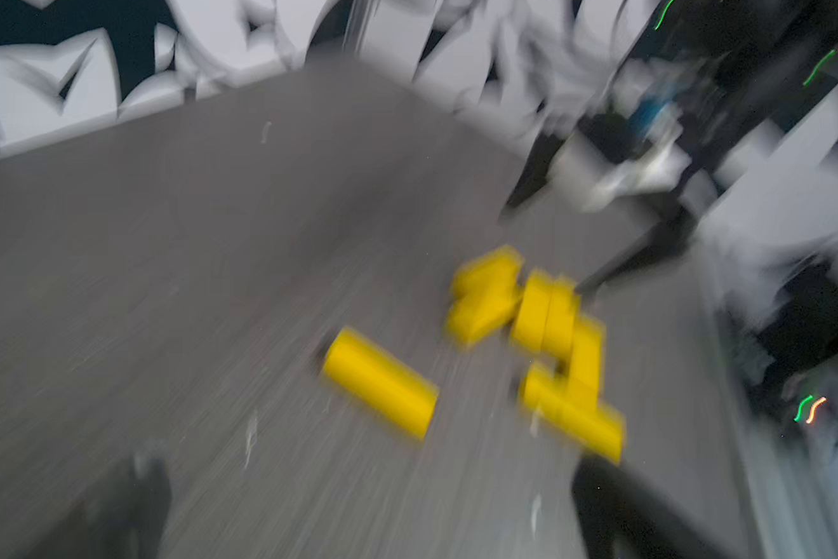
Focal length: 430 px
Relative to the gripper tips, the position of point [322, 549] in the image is lower.
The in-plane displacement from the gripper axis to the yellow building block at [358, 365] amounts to 0.2 centimeters left and 13.9 centimeters down.
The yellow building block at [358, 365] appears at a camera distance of 32.4 centimeters.
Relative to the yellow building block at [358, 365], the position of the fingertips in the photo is lower.
